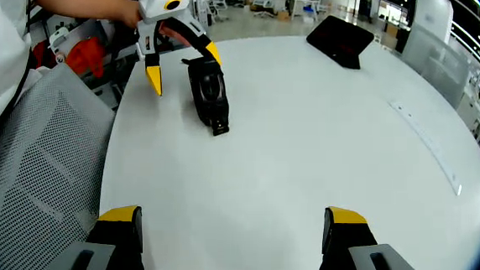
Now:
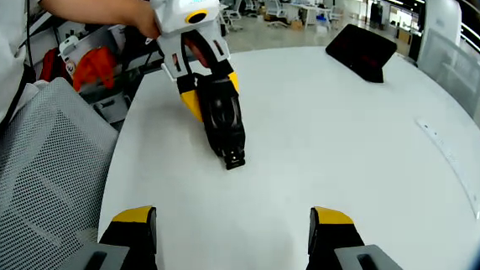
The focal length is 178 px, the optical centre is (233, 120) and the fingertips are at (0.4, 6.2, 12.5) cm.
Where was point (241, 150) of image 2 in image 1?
[225, 119]
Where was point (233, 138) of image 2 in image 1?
[219, 109]
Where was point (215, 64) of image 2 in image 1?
[196, 41]
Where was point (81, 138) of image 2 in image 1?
[82, 119]
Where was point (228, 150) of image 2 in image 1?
[215, 119]
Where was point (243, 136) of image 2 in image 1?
[227, 107]
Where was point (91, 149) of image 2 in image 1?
[91, 129]
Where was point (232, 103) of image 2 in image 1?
[218, 80]
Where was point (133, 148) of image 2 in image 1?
[130, 128]
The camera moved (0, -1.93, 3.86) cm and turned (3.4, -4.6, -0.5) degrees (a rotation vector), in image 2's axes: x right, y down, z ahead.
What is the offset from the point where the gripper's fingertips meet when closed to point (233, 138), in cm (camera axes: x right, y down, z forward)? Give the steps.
In image 1: (219, 109)
Lens distortion: too large to triangulate
Depth by eye ≈ 20.3 cm
Right of the camera = (x - centre x) × depth / focal length = (233 - 233) × 20.3 / 178 = 0.0 cm
Down from the camera = (y - centre y) × depth / focal length = (138 - 120) × 20.3 / 178 = 2.1 cm
Offset = (right, down, depth) - fingertips = (0.0, 2.1, 20.3) - (0.4, 6.2, 12.5) = (-0.4, -4.1, 7.8) cm
Would the fingertips close on that exact spot? no
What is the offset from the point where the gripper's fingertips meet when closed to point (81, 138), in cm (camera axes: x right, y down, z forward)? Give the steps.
In image 1: (82, 119)
Lens distortion: large, but it has little effect on this depth
With the camera's turn undone = (82, 119) rotated by (-3.4, 4.6, 0.5) degrees = (105, 128)
Disparity in x = 105 - 81 = 24 px
Pixels from centre = 105 - 233 = -128 px
Depth = (focal length × move right - pixels from centre × move ahead) / disparity = (178 × 0 - (-128) × 3.86) / 24 = (0 - (-494.08)) / 24 = 494.08 / 24 = 20.6 cm
Right of the camera ≈ -24.1 cm
Down from the camera ≈ 2.9 cm
Offset = (right, down, depth) - fingertips = (-24.1, 2.9, 20.6) - (0.4, 6.2, 12.5) = (-24.5, -3.3, 8.1) cm
Would the fingertips close on that exact spot? no
